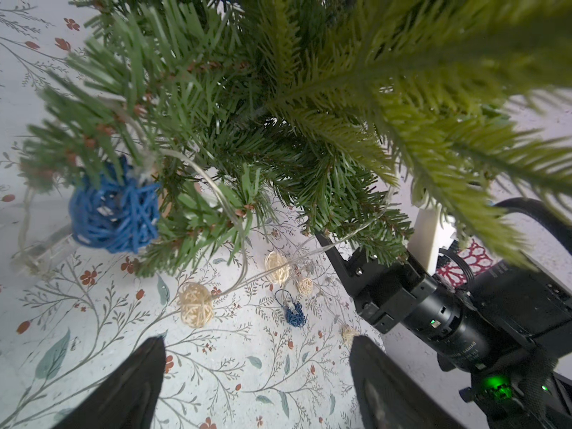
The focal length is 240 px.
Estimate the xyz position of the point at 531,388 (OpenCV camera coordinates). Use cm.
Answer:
(18.9, 12.6, 20.6)

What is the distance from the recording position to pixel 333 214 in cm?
16.2

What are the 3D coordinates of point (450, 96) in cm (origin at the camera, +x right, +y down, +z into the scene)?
(4.5, -3.1, 7.1)

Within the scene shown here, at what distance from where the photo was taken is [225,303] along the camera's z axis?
29.4 centimetres

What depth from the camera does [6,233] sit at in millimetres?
167

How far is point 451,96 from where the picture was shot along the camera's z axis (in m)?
0.073

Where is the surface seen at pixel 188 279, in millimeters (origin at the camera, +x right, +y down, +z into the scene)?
(-114, 71, 269)

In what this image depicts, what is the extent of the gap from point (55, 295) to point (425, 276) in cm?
30.5

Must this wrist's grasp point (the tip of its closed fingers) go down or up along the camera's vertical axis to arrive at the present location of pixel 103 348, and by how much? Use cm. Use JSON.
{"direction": "down", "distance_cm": 5.6}

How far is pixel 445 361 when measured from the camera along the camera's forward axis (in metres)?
0.246

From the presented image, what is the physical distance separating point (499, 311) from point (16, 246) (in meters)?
0.405

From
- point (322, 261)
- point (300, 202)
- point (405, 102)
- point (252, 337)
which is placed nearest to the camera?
point (405, 102)

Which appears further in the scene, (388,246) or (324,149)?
(388,246)

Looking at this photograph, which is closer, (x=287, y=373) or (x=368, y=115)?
(x=368, y=115)

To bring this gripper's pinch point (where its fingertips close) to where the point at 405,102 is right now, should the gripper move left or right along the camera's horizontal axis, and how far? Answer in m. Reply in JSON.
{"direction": "right", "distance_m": 0.047}

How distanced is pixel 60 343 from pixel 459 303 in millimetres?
336

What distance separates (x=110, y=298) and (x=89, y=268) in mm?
31

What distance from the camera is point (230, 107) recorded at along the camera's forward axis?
12.3cm

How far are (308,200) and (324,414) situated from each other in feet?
1.110

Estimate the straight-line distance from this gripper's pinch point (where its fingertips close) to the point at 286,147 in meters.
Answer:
0.102

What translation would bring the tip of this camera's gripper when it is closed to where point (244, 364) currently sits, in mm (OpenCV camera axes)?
(-42, 118, 189)

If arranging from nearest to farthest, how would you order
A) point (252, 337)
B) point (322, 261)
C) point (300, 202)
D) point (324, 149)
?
point (324, 149)
point (300, 202)
point (252, 337)
point (322, 261)

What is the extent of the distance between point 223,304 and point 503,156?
0.285 metres

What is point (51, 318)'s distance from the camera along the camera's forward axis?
17.1 centimetres

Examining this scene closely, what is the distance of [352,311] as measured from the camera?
50.9 cm

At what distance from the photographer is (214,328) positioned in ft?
0.891
